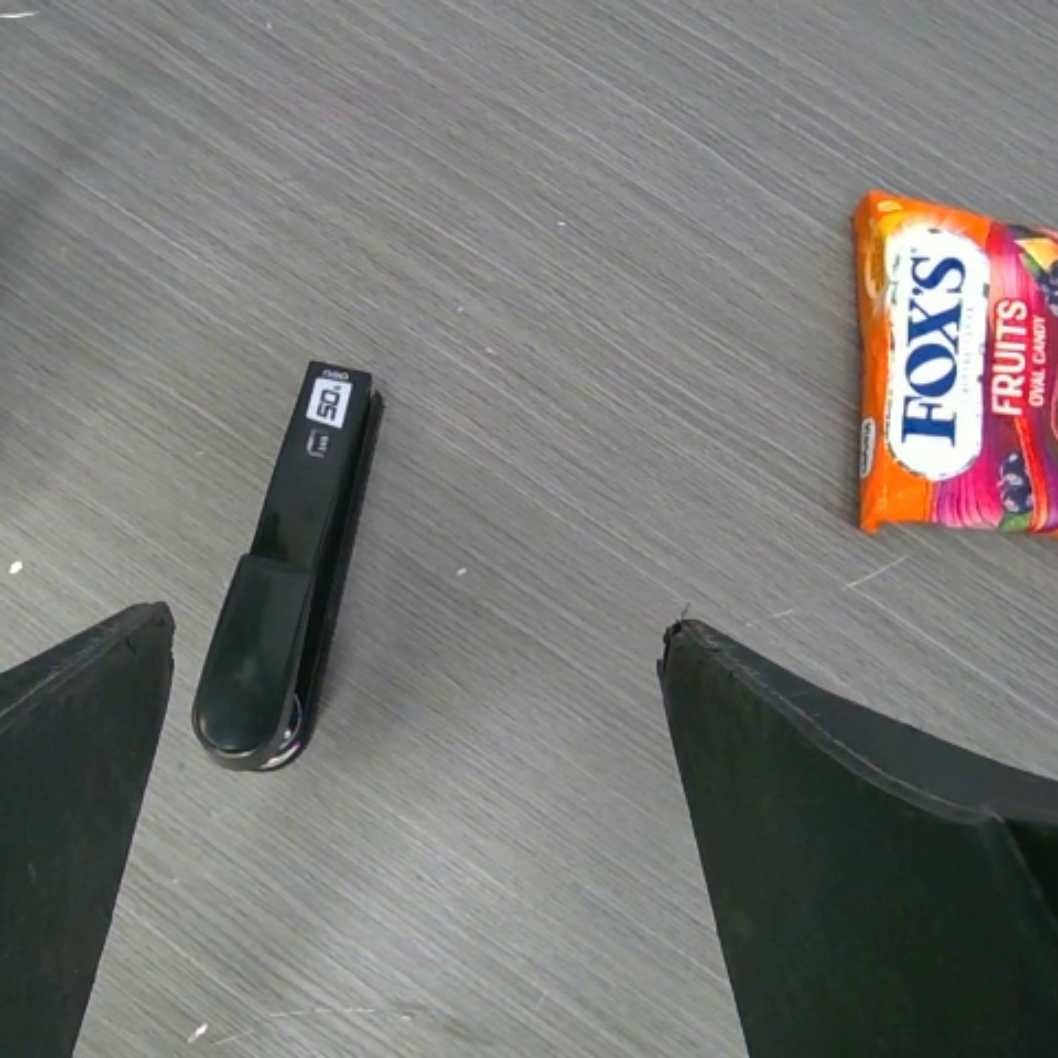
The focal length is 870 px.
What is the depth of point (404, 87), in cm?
36.9
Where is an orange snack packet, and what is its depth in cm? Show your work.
Position in the image: (995, 325)
Opposite edges: (991, 219), (991, 527)
Span in the image = 527 - 219 = 308 px
True span ≈ 12.2 cm
Depth = focal length * true span / span in the image = 870 * 12.2 / 308 = 34.5 cm
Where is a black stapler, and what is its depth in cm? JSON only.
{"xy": [261, 677], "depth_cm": 26.8}
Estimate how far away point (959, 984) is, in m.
0.068
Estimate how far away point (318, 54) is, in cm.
37.0
